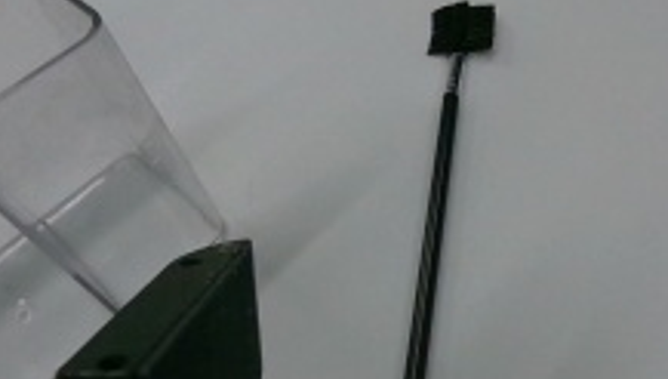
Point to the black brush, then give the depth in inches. [438, 195], 9 in
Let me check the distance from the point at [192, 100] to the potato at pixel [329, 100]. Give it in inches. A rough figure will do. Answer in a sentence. I'd need a view that shows the potato, and this one doesn't.
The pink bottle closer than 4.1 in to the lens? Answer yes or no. I can't spot any pink bottle.
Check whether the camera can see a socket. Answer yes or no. No
